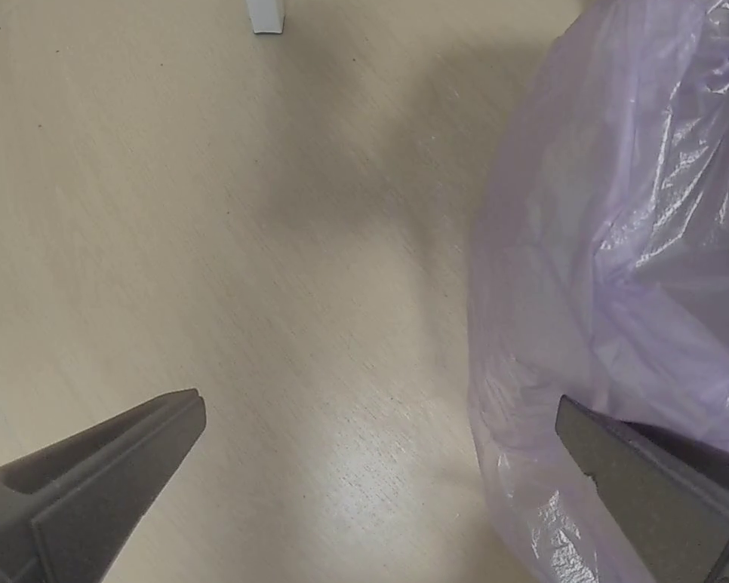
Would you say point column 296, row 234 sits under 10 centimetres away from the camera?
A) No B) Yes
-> A
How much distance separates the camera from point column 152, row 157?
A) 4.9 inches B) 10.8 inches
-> B
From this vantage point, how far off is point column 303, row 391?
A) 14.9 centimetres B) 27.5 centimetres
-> B
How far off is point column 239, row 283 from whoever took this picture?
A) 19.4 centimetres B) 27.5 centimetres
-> B
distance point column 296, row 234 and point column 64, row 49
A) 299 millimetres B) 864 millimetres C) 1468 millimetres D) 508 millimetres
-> A
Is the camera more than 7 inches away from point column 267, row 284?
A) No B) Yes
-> B
